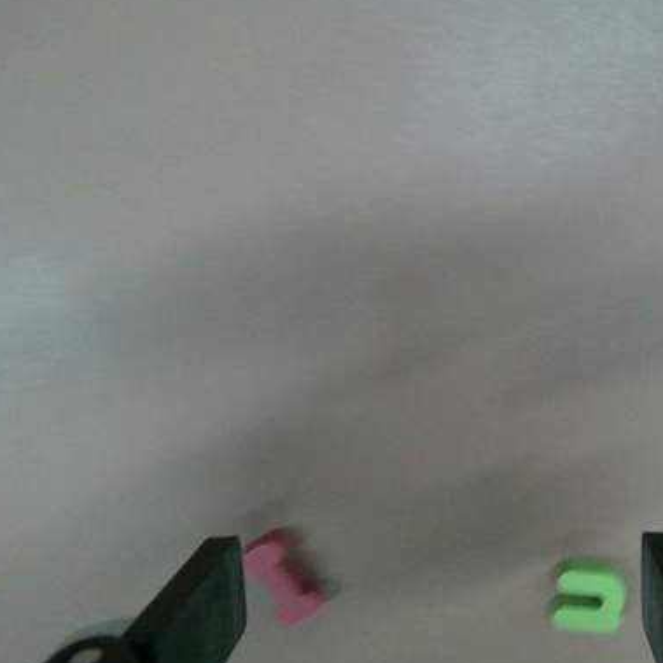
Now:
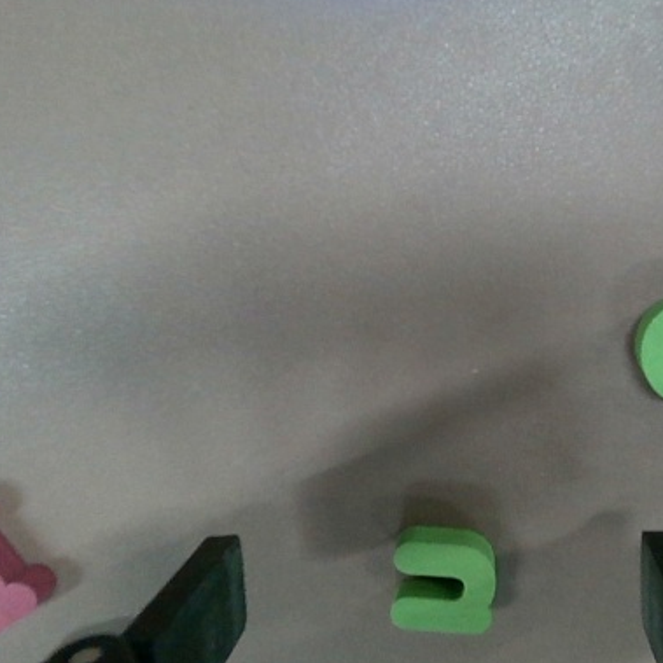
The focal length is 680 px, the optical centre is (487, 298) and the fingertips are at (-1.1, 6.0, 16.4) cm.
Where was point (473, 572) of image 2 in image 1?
[610, 592]
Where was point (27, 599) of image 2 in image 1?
[310, 605]
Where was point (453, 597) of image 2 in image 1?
[596, 608]
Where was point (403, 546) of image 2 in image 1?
[564, 575]
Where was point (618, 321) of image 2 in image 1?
out of view
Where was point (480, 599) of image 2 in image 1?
[613, 609]
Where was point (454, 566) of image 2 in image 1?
[599, 589]
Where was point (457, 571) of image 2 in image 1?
[600, 591]
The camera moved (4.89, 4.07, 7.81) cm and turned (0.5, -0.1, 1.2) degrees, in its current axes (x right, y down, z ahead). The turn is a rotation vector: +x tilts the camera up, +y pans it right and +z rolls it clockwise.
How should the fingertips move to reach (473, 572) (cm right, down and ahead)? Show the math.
Same point in image 1: (610, 592)
Lens distortion: small
Without the rotation = (610, 592) rotated by (-0.5, 0.1, -1.2) degrees = (618, 596)
Shift in x = 618 − 473 = 145 px
Pixels from centre = 618 − 487 = 131 px
Depth = (focal length × move right − pixels from centre × move ahead) / shift = (680 × 4.89 − 131 × 7.81) / 145 = (3325.2 − 1023.11) / 145 = 2302.09 / 145 = 15.9 cm
Right of the camera = (x − centre x) × depth / focal length = (473 − 487) × 15.9 / 680 = -0.3 cm
Down from the camera = (y − centre y) × depth / focal length = (572 − 298) × 15.9 / 680 = 6.4 cm
Offset = (right, down, depth) − fingertips = (-0.3, 6.4, 15.9) − (-1.1, 6.0, 16.4) = (0.8, 0.4, -0.5) cm
Between the fingers? yes
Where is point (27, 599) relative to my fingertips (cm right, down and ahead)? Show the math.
Same point in image 1: (310, 605)
Lens distortion: small
Without the rotation = (310, 605) rotated by (-0.5, 0.1, -1.2) degrees = (317, 616)
Shift in x = 317 − 27 = 290 px
Pixels from centre = 317 − 487 = -170 px
Depth = (focal length × move right − pixels from centre × move ahead) / shift = (680 × 4.89 − (-170) × 7.81) / 290 = (3325.2 − (-1327.7)) / 290 = 4652.9 / 290 = 16.0 cm
Right of the camera ≈ -11.0 cm
Down from the camera ≈ 7.2 cm
Offset = (right, down, depth) − fingertips = (-11.0, 7.2, 16.0) − (-1.1, 6.0, 16.4) = (-9.9, 1.2, -0.4) cm
Between the fingers? no
